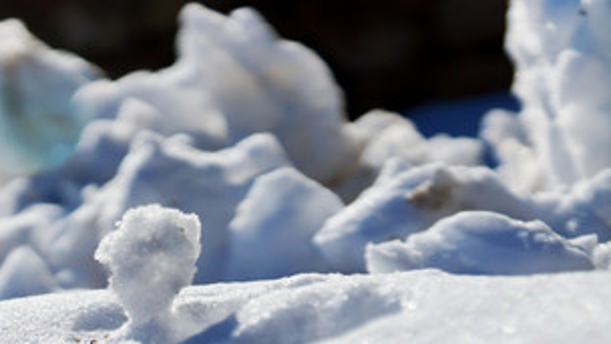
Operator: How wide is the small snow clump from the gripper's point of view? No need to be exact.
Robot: 3 centimeters.
